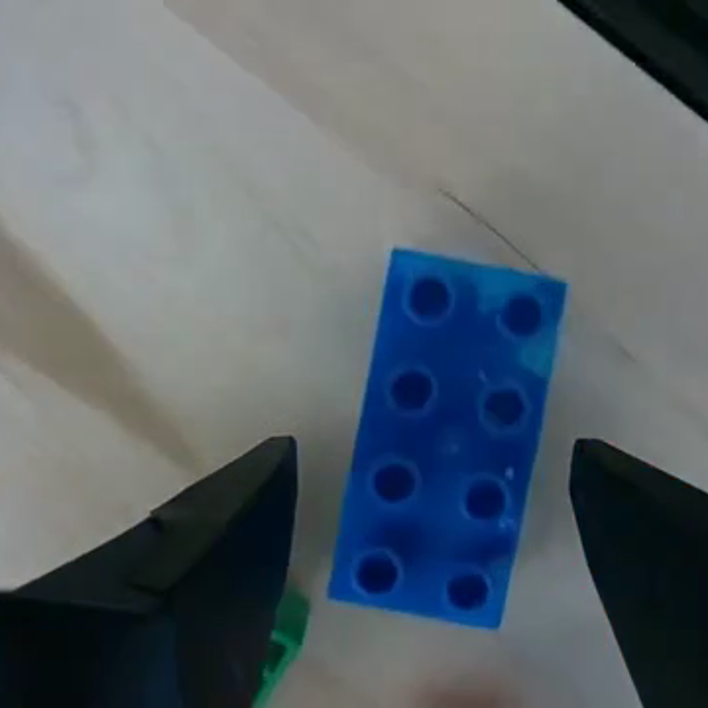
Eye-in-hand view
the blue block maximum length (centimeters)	6.4
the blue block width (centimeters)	3.2
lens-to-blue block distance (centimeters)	11.3
